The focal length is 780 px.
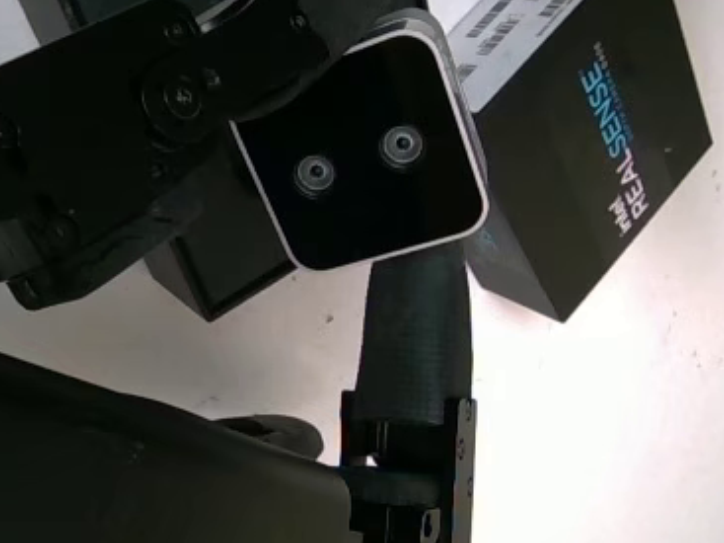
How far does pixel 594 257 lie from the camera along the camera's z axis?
0.28 meters

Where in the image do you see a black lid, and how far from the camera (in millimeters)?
(584,117), 250 millimeters

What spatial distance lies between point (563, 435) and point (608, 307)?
64 millimetres

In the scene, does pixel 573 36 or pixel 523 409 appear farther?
pixel 523 409

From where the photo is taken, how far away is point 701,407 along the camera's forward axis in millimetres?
451

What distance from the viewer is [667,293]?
38.8 cm

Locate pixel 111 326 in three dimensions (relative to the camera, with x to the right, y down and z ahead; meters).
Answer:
(-0.071, 0.016, 0.214)

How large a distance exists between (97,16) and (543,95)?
136 mm

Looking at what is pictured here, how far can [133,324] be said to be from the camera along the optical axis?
218 mm

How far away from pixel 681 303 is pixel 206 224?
29.4 cm

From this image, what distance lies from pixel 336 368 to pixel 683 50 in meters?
0.16

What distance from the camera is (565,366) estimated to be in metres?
0.35

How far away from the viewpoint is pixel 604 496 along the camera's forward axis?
41.7 centimetres

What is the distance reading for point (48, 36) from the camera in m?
0.17

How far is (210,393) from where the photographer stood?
0.24 metres

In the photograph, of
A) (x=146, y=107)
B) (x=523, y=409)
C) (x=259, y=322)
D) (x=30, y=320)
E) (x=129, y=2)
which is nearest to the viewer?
(x=146, y=107)

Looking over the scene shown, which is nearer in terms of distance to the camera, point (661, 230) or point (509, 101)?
point (509, 101)

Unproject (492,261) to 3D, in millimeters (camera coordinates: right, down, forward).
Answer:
(44, -3, 274)
